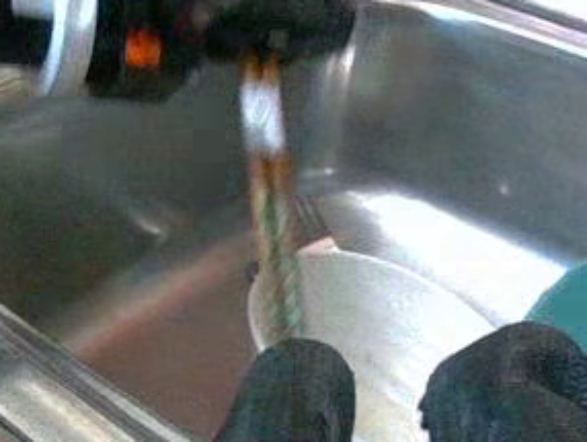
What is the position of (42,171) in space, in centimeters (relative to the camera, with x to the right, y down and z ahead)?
(-12.3, -2.3, 40.8)

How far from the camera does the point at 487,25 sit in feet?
1.680

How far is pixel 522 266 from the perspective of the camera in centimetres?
53.0

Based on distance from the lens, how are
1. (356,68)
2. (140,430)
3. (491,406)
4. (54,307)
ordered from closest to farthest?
(491,406) → (140,430) → (54,307) → (356,68)

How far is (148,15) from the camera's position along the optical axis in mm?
258

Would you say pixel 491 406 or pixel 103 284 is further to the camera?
pixel 103 284

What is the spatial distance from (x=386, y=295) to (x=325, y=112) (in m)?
0.140

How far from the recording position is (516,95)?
0.510 metres

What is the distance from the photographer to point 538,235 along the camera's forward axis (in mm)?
526

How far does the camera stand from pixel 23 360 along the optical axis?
220mm

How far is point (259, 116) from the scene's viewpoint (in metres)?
0.296

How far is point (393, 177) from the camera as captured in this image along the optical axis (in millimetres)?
566

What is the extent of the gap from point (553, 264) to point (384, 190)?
124 mm

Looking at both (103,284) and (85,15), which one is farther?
(103,284)

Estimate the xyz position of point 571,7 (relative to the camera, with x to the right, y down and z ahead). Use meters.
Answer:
(0.177, -0.136, 0.530)

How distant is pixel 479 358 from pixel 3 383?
6.14 inches

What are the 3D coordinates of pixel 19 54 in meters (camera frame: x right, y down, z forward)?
(-0.084, -0.050, 0.258)

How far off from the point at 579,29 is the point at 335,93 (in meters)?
0.160

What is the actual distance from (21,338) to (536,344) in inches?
6.77

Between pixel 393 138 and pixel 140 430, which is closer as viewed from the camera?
pixel 140 430

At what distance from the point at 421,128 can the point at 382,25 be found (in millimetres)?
70

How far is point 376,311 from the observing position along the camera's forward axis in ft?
1.533

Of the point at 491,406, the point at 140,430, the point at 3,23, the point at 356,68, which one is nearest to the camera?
the point at 491,406
